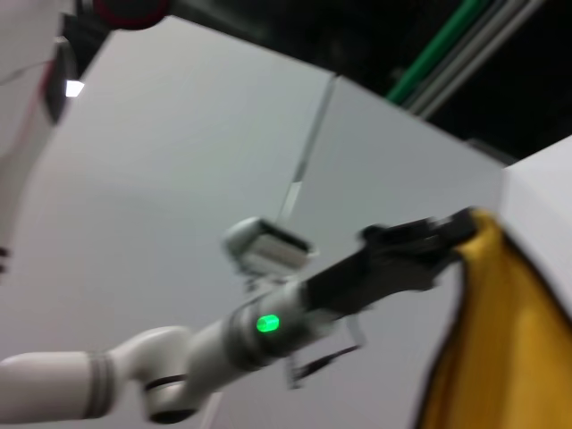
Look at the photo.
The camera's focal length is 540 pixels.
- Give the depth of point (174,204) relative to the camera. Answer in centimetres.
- 80.2 cm
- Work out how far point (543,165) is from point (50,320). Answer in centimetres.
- 86.8 cm
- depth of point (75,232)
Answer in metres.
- 0.742 m
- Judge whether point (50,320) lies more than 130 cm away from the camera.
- nope
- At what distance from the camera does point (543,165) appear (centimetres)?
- 101.6 cm
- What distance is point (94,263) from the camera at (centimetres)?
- 73.1 cm
